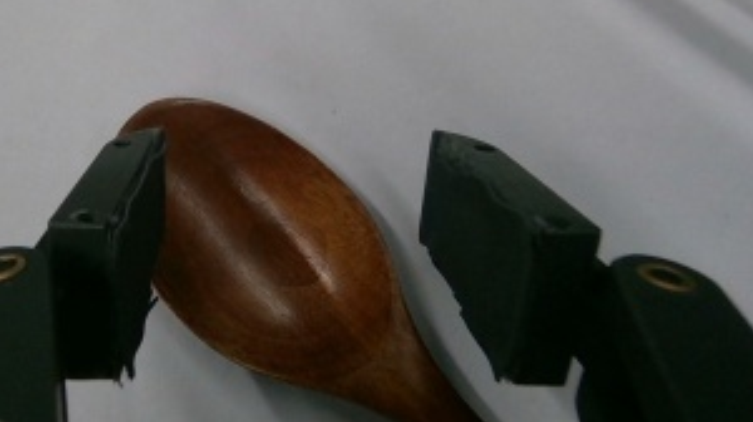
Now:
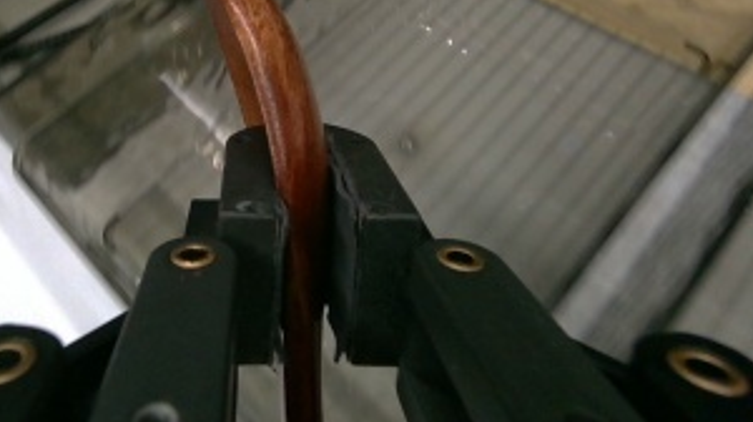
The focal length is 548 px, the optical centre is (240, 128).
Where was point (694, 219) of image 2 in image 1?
out of view
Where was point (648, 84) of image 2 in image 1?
out of view
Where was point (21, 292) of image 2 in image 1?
out of view
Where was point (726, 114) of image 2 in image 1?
out of view
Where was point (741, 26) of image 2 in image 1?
out of view
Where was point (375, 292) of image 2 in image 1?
on the gripper
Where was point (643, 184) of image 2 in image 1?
out of view
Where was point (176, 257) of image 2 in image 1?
on the gripper
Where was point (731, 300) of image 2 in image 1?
out of view
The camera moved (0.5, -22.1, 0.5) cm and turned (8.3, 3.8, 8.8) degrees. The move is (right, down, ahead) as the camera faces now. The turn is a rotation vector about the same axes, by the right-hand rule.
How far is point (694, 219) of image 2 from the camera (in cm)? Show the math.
Match in image 1: out of view, so can't triangulate
Depth ~ 21.0 cm
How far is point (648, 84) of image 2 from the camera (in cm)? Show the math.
Match in image 1: out of view, so can't triangulate
Depth ~ 24.0 cm
